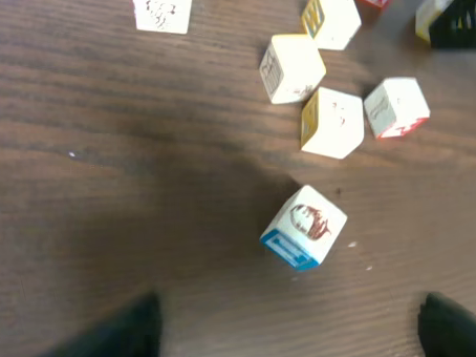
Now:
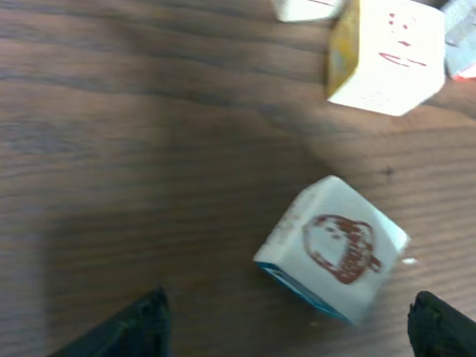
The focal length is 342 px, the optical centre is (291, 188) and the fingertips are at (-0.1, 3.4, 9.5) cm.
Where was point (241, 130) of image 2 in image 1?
[249, 165]
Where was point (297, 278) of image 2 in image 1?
[287, 236]
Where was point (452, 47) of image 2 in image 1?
[373, 119]
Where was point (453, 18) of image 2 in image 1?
[373, 103]
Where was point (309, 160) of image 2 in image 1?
[291, 182]
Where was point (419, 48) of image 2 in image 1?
[351, 120]
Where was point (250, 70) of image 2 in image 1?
[254, 131]
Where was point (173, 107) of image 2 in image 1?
[211, 151]
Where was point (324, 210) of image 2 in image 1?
[301, 202]
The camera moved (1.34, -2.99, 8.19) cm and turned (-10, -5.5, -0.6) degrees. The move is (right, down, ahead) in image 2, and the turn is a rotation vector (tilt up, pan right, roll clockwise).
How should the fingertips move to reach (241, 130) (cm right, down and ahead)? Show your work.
Match in image 1: (249, 165)
Lens distortion: small
Corrected for the turn = (249, 165) rotated by (10, 5.5, 0.6) degrees = (282, 104)
Disparity in x = 282 - 241 = 41 px
Pixels from centre = 282 - 291 = -9 px
Depth = (focal length · move right - pixels from centre · move ahead) / disparity = (342 · 1.34 - (-9) · 8.19) / 41 = (458.28 - (-73.71)) / 41 = 531.99 / 41 = 13.0 cm
Right of the camera = (x - centre x) · depth / focal length = (241 - 291) · 13.0 / 342 = -1.9 cm
Down from the camera = (y - centre y) · depth / focal length = (130 - 188) · 13.0 / 342 = -2.2 cm
Offset = (right, down, depth) - fingertips = (-1.9, -2.2, 13.0) - (-0.1, 3.4, 9.5) = (-1.8, -5.6, 3.5) cm
Between the fingers? no
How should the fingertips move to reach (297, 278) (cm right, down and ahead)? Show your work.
Match in image 1: (287, 236)
Lens distortion: small
Corrected for the turn = (287, 236) rotated by (10, 5.5, 0.6) degrees = (320, 176)
Disparity in y = 176 - 278 = -102 px
Pixels from centre = 176 - 188 = -12 px
Depth = (focal length · move down - pixels from centre · move ahead) / disparity = (342 · (-2.99) - (-12) · 8.19) / (-102) = (-1022.58 - (-98.28)) / (-102) = -924.3 / (-102) = 9.1 cm
Right of the camera = (x - centre x) · depth / focal length = (297 - 291) · 9.1 / 342 = 0.2 cm
Down from the camera = (y - centre y) · depth / focal length = (278 - 188) · 9.1 / 342 = 2.4 cm
Offset = (right, down, depth) - fingertips = (0.2, 2.4, 9.1) - (-0.1, 3.4, 9.5) = (0.3, -1.0, -0.4) cm
Between the fingers? maybe
